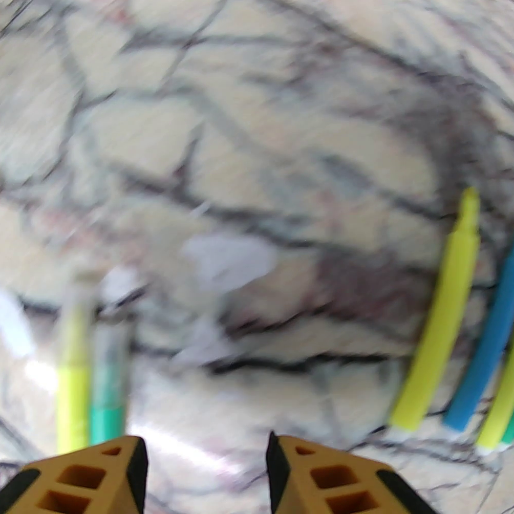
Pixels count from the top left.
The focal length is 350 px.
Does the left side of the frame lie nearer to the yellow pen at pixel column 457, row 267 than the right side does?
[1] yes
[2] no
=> 2
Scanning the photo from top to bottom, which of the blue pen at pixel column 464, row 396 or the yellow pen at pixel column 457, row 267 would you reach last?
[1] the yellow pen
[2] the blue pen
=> 2
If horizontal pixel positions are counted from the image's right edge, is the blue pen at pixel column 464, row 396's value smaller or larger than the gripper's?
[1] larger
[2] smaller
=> 2
